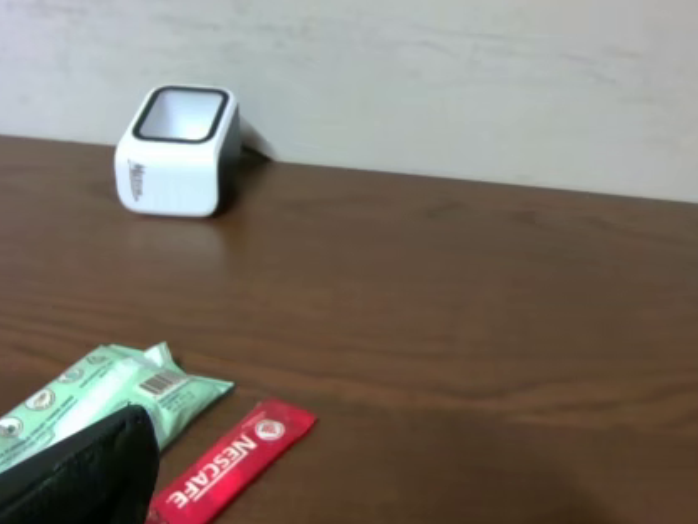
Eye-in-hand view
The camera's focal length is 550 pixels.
Q: After applying np.flipud to the image, which would appear lower, the red packet at (x=187, y=504) or the mint-green pouch?
A: The mint-green pouch
Q: If this photo were mirrored left to right, would the mint-green pouch end up on the right half?
A: Yes
